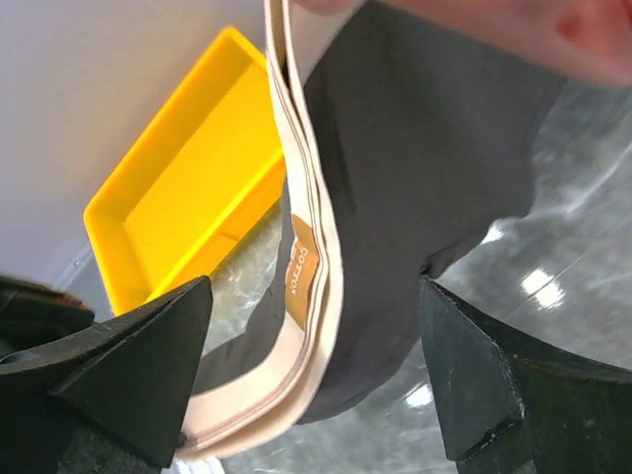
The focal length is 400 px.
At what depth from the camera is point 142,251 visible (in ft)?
2.066

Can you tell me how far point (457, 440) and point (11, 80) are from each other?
62.4 cm

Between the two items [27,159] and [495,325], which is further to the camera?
[27,159]

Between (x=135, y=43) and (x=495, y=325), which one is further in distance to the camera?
(x=135, y=43)

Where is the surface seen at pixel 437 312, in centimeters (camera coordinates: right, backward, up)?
(3.7, -12.1, -2.3)

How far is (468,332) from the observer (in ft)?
0.306

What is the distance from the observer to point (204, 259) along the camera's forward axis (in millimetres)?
501

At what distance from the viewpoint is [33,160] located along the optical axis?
0.580 meters

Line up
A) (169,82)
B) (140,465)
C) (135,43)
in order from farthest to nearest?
(169,82), (135,43), (140,465)

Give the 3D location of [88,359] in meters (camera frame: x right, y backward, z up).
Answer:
(-0.043, -0.077, -0.023)

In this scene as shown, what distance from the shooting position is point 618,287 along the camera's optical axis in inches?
11.99

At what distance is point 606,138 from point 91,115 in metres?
0.623

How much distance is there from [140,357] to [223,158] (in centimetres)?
51.8

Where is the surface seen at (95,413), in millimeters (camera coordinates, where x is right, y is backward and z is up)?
(-42, -77, -34)

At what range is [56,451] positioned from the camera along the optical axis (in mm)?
69

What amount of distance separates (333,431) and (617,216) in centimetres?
32.0

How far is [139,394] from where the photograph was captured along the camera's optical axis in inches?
3.74

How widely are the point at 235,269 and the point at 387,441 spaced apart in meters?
0.273

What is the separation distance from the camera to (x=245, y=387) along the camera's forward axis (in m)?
0.209

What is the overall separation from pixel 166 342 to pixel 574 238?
1.112 ft

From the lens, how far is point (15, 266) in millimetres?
689

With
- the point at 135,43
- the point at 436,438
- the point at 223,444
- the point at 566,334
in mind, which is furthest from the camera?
the point at 135,43

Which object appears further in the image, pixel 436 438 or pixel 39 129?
pixel 39 129
